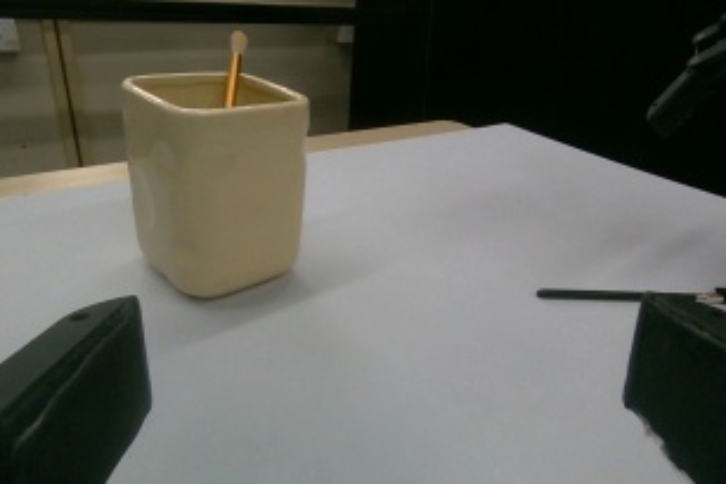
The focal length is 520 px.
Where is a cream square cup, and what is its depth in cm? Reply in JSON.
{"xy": [216, 157], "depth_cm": 24.8}
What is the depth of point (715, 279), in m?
0.379
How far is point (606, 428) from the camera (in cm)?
24.1
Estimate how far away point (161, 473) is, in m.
0.199
